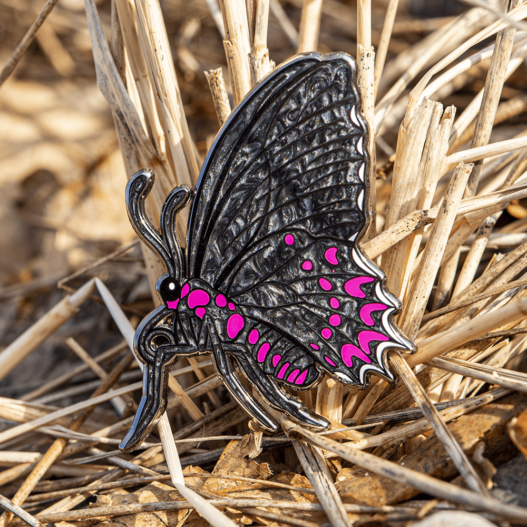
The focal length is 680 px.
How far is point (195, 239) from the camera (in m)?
0.07
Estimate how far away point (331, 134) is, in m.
0.07
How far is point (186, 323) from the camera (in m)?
0.08
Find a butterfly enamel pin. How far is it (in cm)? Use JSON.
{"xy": [271, 252], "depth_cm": 7.4}
